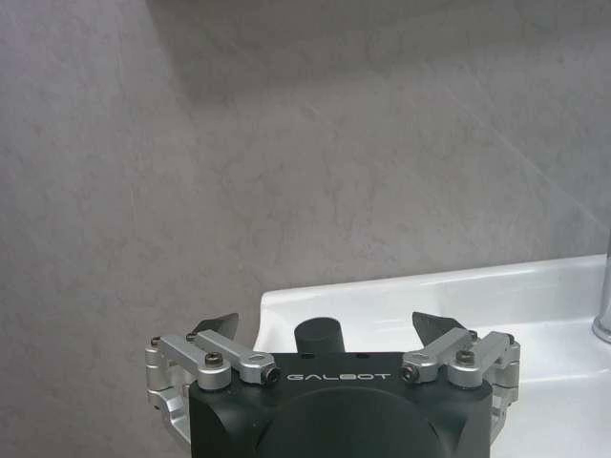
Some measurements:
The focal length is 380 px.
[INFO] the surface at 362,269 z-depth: 18.4 inches
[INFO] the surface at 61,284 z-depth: 20.2 inches
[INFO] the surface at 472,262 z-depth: 17.9 inches
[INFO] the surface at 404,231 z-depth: 17.8 inches
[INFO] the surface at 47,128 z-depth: 18.1 inches
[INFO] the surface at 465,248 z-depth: 17.7 inches
